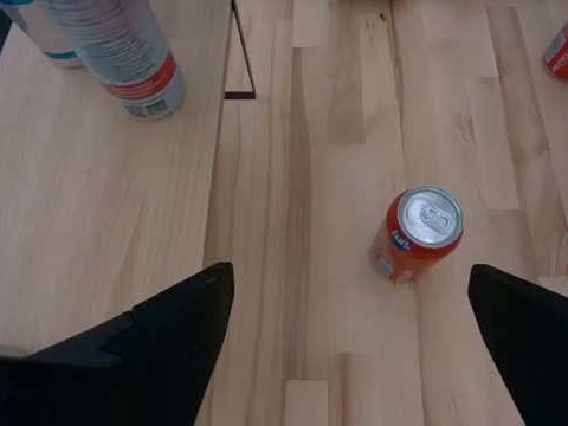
| depth to the light board near (59, 213) | 0.302 m. |
| real distance the light board near (59, 213) to the spot at pixel (424, 284) | 0.343 m. |
| larger camera distance the spot at pixel (565, 383) or the spot at pixel (401, 92) | The spot at pixel (401, 92). |
| depth at the spot at pixel (354, 328) | 0.392 m. |
| farther from camera (the spot at pixel (51, 200) vs the spot at pixel (258, 223)) | The spot at pixel (258, 223). |
